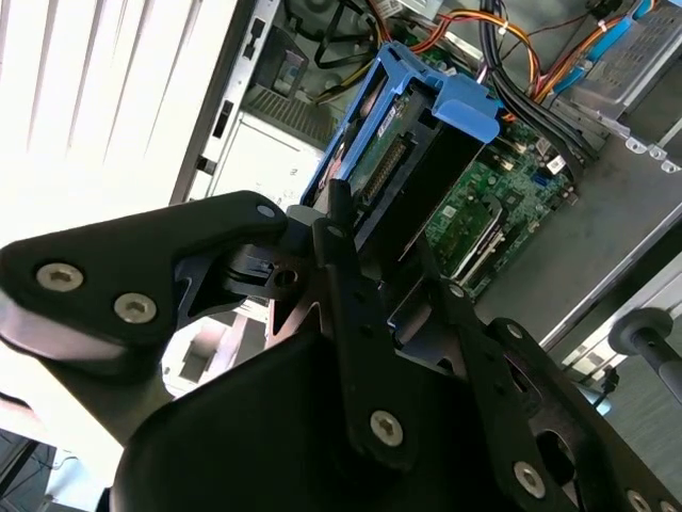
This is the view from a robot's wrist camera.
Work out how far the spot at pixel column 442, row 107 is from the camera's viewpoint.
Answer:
0.112 metres
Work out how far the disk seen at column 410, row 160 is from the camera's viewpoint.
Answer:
0.127 metres
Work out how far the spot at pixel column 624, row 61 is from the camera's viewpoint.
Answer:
0.308 metres
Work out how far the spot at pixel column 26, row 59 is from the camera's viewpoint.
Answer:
0.417 metres
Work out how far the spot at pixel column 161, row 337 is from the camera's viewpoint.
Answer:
0.066 metres
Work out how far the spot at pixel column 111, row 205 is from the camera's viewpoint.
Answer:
0.499 metres
